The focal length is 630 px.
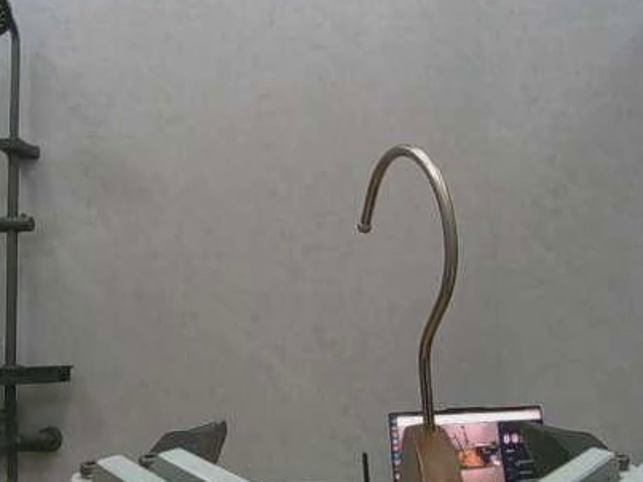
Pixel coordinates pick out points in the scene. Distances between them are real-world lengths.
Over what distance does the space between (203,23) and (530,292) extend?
1081 mm

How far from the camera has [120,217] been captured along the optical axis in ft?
5.223

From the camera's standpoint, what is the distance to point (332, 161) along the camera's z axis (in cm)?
160.0

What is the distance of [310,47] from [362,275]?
60.4 cm

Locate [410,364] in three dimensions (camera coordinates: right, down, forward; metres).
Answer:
(0.220, 0.305, 1.514)

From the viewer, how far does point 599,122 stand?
63.03 inches

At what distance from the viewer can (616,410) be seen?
1483 millimetres

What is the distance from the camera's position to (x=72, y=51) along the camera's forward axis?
1.665m

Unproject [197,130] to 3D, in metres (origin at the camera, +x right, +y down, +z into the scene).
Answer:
(-0.313, -0.278, 1.623)

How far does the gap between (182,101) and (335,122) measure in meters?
0.393

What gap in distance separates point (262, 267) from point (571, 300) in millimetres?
775

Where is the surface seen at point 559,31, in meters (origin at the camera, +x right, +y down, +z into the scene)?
(0.619, -0.543, 1.642)

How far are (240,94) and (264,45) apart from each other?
0.474 feet

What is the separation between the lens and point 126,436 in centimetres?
150.5

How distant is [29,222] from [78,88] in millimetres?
372

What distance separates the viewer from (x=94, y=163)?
1616 mm

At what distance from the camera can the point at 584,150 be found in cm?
159.0

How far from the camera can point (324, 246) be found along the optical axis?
5.140 feet
